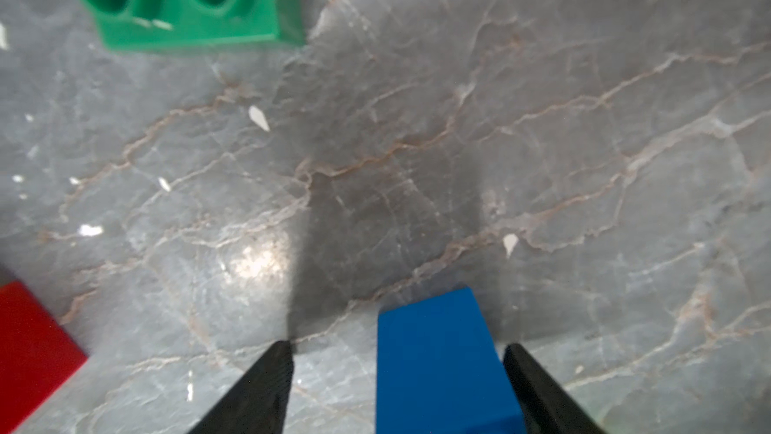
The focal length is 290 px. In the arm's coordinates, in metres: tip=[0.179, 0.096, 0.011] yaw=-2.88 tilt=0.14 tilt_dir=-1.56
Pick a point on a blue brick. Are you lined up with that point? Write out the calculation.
Blue brick: at (438, 362)
Going straight down, the gripper lands at: (402, 340)
Error right in the image ≈ 0.008 m
Error up in the image ≈ 0.015 m (measured in the arm's xy plane; from this camera angle, the point appears below the landing spot)
Image right, in the arm's axes = (cos(yaw), sin(yaw)) = (cos(-2.88), sin(-2.88)) = (-0.966, -0.259)
Image up, in the arm's axes = (-sin(yaw), cos(yaw)) = (0.259, -0.966)
Move = error right × image right + error up × image up = 0.008 × (-0.966, -0.259) + 0.015 × (0.259, -0.966) = (-0.004, -0.017) m
New position = tip + move = (0.179, 0.096) + (-0.004, -0.017) = (0.175, 0.079) m
Distance to move = √((-0.004)² + (-0.017)²) = 0.017 m
Lined up (within 0.02 m)? 0.017 < 0.02, so yes
